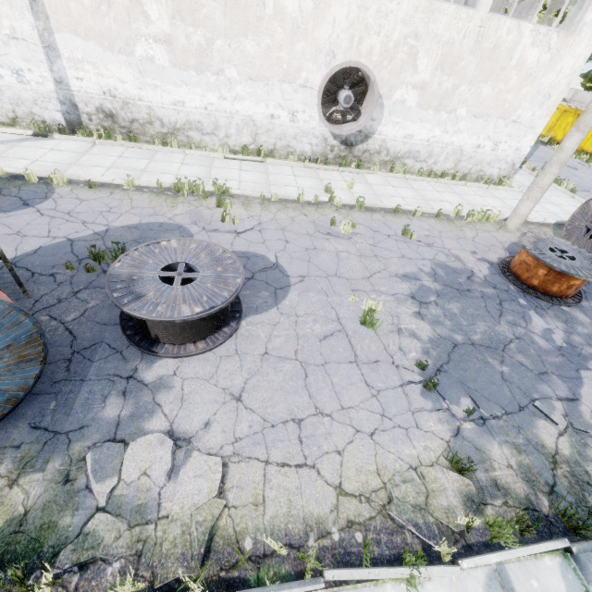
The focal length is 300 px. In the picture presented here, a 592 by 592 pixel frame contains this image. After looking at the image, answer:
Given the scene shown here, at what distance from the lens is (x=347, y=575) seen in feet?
9.78

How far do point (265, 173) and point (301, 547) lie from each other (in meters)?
10.6

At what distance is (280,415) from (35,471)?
2875 mm

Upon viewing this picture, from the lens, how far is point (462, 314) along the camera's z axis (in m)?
6.54

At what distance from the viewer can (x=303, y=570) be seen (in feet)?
10.1

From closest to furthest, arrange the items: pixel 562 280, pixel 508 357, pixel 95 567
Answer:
pixel 95 567 < pixel 508 357 < pixel 562 280

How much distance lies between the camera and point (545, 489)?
4039 mm

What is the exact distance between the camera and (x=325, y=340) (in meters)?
5.39

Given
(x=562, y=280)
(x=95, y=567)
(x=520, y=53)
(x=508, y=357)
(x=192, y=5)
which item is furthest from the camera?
(x=520, y=53)

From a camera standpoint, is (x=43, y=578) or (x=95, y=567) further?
(x=95, y=567)

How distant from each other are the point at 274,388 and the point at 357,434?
1.36 metres

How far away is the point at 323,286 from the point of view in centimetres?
654

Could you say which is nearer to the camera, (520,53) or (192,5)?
(192,5)

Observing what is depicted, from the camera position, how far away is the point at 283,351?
5086 mm

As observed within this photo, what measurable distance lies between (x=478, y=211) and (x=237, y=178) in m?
8.50

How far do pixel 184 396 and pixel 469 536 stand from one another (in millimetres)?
3982

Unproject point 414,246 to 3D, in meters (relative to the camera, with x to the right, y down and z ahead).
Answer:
(3.41, -1.42, 8.50)

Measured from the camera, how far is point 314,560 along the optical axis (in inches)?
124

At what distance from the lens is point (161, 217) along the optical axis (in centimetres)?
759

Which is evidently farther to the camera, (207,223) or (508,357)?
(207,223)

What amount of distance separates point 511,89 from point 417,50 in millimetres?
4320

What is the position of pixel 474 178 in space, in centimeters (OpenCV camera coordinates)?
(842, -551, 1393)

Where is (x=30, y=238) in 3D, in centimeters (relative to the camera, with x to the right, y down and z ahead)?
(-560, -122, 625)
